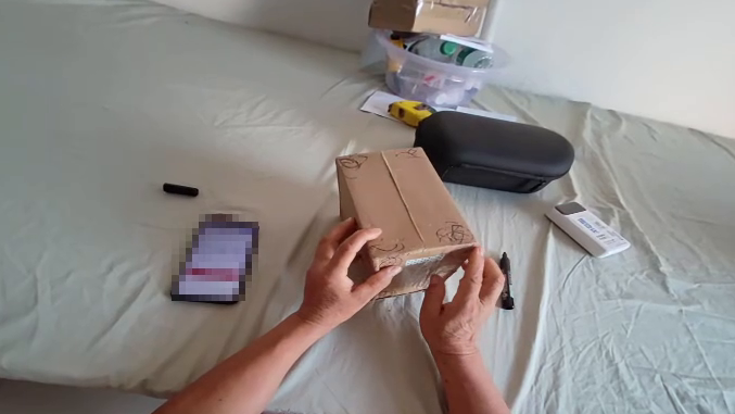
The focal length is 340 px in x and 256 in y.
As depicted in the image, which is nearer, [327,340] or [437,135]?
[327,340]

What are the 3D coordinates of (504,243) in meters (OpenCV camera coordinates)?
(0.229, 0.082, 0.578)

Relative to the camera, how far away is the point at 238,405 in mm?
260

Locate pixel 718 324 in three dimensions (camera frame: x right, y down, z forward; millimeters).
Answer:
(570, 246, 522)

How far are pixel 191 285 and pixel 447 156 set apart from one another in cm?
48.8

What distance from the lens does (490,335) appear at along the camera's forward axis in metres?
0.422

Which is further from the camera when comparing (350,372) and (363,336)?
(363,336)

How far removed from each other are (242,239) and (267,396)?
0.273 metres

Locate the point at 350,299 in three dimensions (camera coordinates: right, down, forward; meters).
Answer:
(-0.017, 0.124, 0.334)

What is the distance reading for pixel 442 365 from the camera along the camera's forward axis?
32.8 cm

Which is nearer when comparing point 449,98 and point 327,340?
point 327,340

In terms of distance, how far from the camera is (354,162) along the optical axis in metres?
0.453

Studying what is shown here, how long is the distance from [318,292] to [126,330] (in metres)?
0.229

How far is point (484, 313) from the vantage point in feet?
1.104

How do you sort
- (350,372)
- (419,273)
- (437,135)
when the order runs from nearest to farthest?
(350,372), (419,273), (437,135)

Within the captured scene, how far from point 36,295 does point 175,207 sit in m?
0.221

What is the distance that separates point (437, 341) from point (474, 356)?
0.051 metres

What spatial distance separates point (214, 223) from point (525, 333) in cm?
47.8

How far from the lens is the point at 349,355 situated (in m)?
0.360

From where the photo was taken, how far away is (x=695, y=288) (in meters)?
0.583

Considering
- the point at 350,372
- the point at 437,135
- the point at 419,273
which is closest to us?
the point at 350,372

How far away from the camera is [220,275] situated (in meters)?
0.419

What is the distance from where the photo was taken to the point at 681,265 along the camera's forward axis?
24.63 inches
